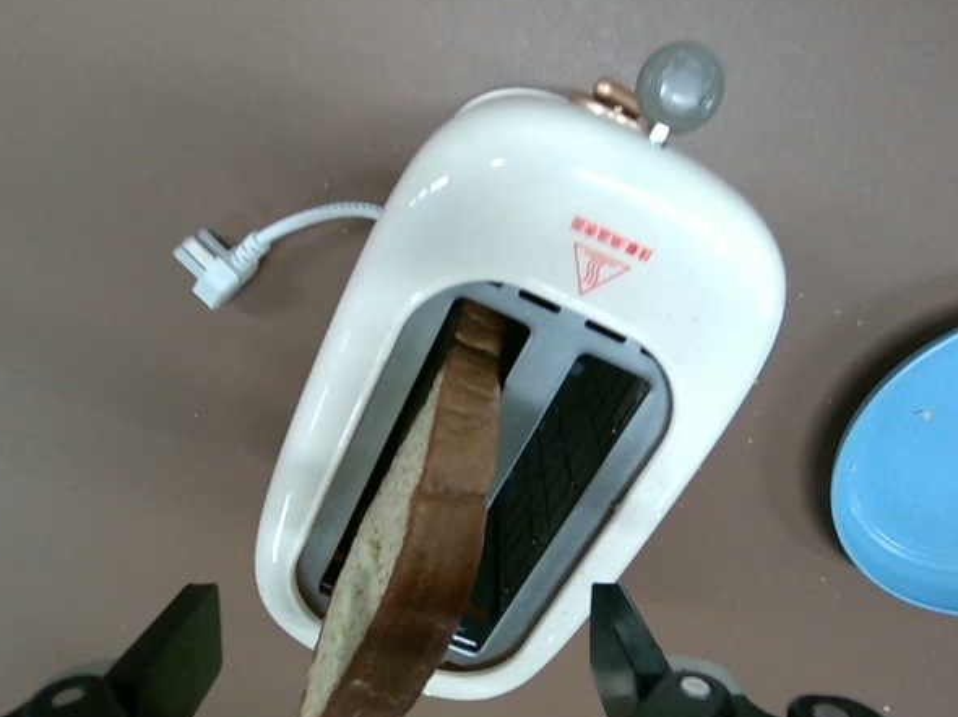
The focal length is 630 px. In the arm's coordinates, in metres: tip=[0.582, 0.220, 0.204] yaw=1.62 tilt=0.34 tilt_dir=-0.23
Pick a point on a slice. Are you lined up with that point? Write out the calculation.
Slice: at (411, 566)
Spot straight below the gripper: (407, 597)
Error right in the picture ≈ 0.005 m
Error up in the picture ≈ 0.025 m
Picture right, in the arm's axes = (cos(yaw), sin(yaw)) = (cos(1.62), sin(1.62)) = (-0.049, 0.999)
Picture up, in the arm's axes = (-sin(yaw), cos(yaw)) = (-0.999, -0.049)
Move = error right · picture right + error up · picture up = 0.005 · (-0.049, 0.999) + 0.025 · (-0.999, -0.049) = (-0.025, 0.004) m
New position = tip + move = (0.582, 0.220) + (-0.025, 0.004) = (0.557, 0.224) m
Length of the move = √((-0.025)² + 0.004²) = 0.025 m
Lined up (within 0.02 m)? 0.025 ≥ 0.02, so no
